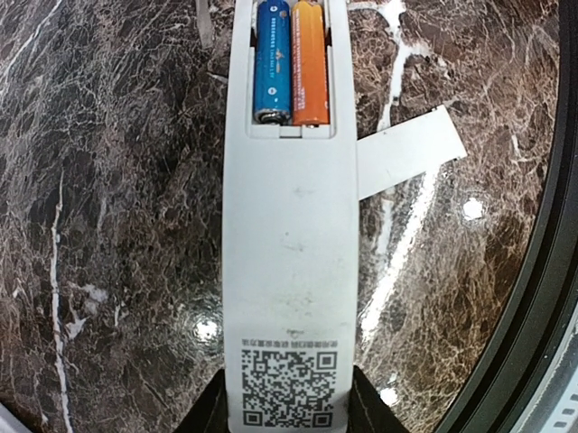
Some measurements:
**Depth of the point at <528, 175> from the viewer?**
The depth is 12.4 centimetres.

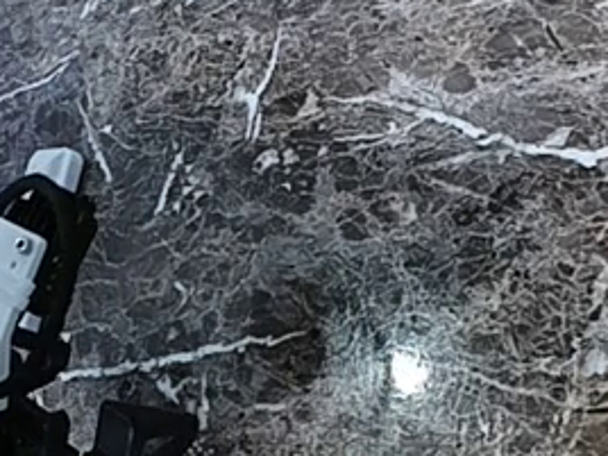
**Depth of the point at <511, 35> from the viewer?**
The depth is 34.7 centimetres.

